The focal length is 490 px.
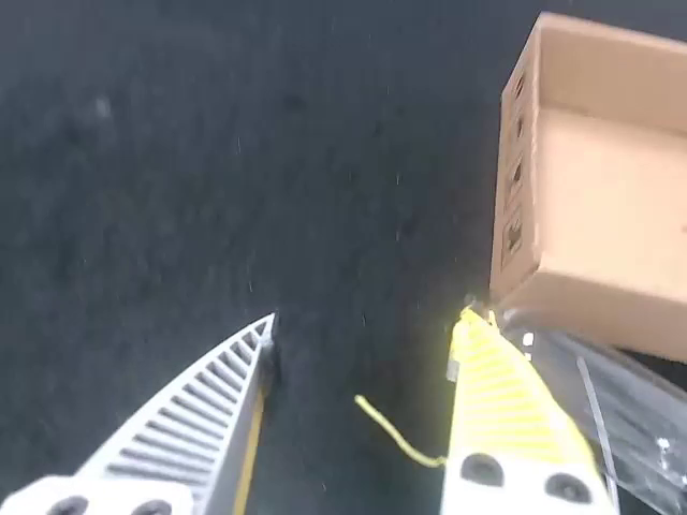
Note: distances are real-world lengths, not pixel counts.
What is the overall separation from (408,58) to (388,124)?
0.057m

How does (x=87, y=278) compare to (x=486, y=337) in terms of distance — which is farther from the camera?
(x=87, y=278)

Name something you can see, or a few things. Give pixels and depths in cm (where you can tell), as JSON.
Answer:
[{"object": "bottle", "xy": [623, 413]}, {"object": "box", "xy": [580, 215], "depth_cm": 25.0}]

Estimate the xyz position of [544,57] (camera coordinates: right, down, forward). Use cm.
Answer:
(11.3, -10.2, 26.0)

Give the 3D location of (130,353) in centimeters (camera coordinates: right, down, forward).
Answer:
(-8.2, 4.2, 20.1)

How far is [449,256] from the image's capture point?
9.18 inches

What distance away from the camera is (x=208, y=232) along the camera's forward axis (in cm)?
23.0

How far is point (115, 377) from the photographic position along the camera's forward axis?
19.6 cm

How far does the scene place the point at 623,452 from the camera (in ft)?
0.603

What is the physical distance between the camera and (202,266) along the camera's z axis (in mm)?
221

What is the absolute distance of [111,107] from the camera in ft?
0.866

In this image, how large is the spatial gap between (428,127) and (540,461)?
0.219 m

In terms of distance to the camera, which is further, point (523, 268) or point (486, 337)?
point (523, 268)

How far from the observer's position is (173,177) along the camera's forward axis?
244 millimetres

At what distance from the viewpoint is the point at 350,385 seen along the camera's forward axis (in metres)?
0.201

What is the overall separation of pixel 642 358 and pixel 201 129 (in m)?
0.238

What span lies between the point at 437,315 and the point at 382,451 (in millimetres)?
62

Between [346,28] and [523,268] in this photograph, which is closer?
[523,268]
